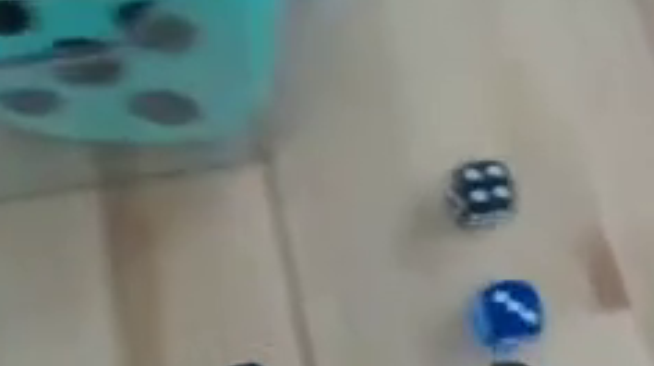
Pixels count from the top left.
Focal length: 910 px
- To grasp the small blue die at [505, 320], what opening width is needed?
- Roughly 1.8 centimeters
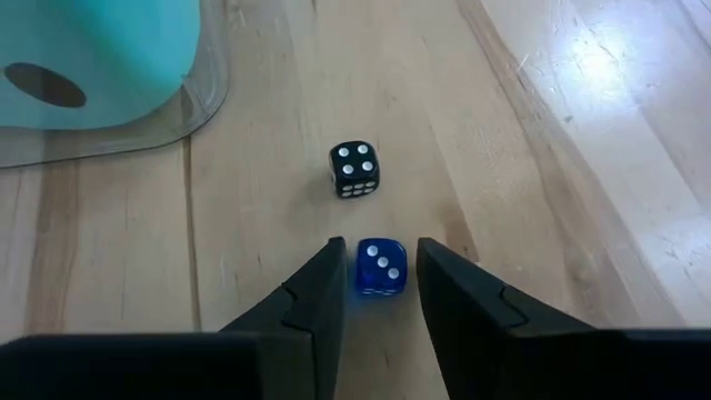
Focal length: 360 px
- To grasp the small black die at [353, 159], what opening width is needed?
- Roughly 1.4 centimeters
